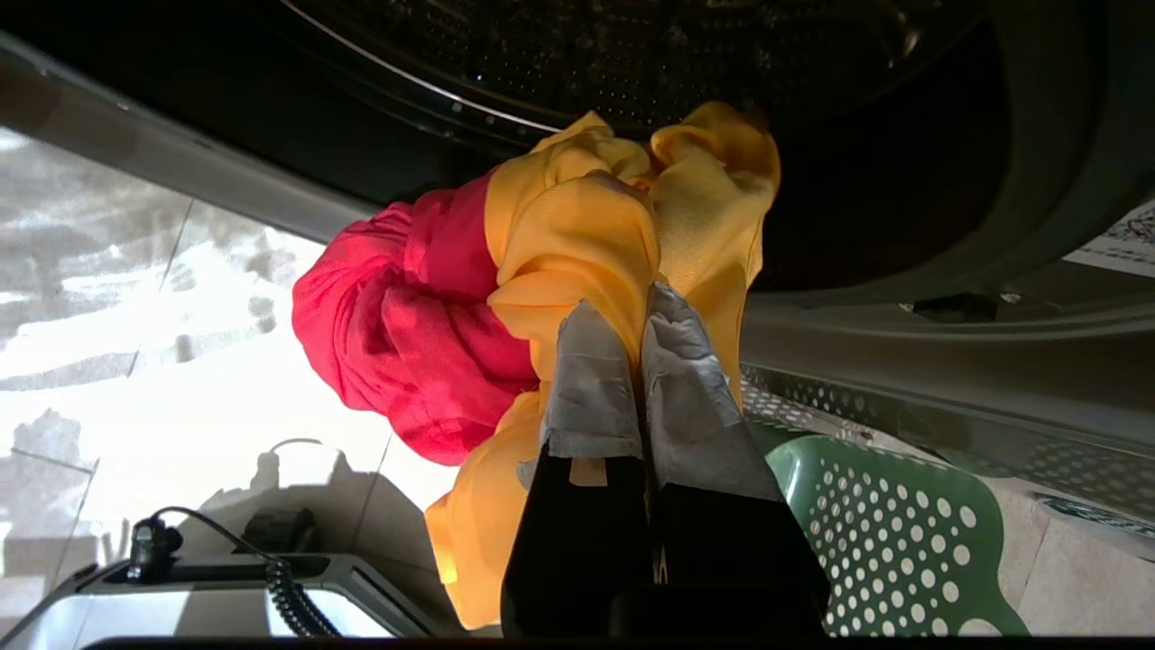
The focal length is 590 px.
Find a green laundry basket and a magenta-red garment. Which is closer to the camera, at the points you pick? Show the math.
Green laundry basket: pixel (900, 517), depth ≈ 67.0 cm
Magenta-red garment: pixel (415, 353), depth ≈ 21.7 cm
Depths: 21.7 < 67.0
Closer to the camera: magenta-red garment
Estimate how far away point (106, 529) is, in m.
0.739
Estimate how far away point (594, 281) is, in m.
0.132
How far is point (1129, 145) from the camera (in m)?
0.125
